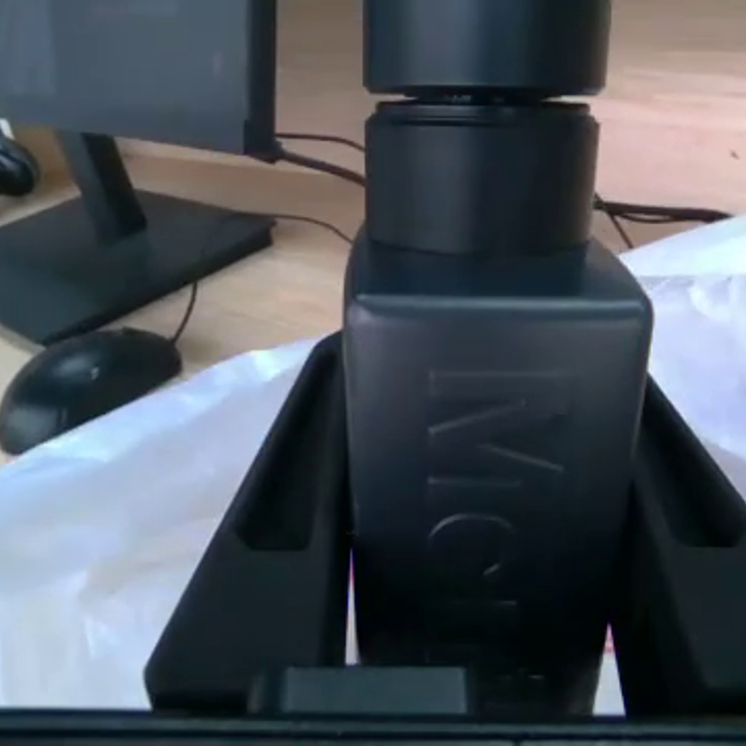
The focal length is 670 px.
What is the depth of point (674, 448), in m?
0.10
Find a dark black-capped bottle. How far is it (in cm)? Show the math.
Location: (496, 334)
Opposite edges: (347, 357), (645, 357)
Span in pixels = 645 - 347 = 298 px
Actual span: about 3.3 cm
Distance from the camera = focal length * actual span / span in pixels = 670 * 3.3 / 298 = 7.4 cm
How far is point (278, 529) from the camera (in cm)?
8.5
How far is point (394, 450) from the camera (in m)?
0.08
